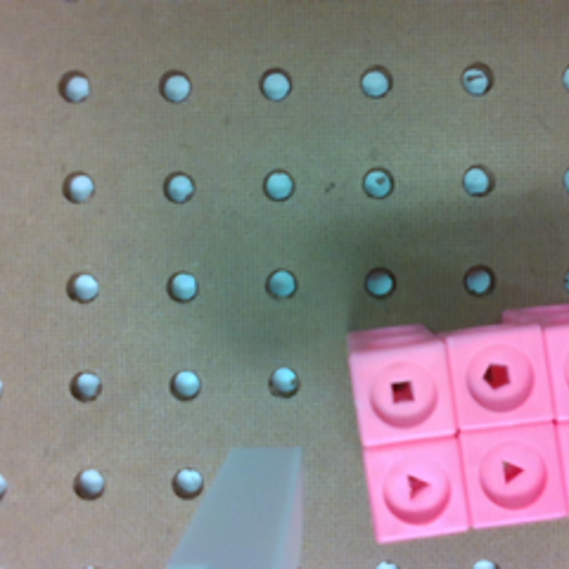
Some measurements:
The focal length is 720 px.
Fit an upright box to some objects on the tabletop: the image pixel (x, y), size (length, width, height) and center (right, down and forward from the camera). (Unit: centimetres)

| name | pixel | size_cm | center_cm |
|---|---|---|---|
| pink plastic cube | [399, 375] | [2.0, 1.9, 4.0] | [2.5, 2.1, 16.4] |

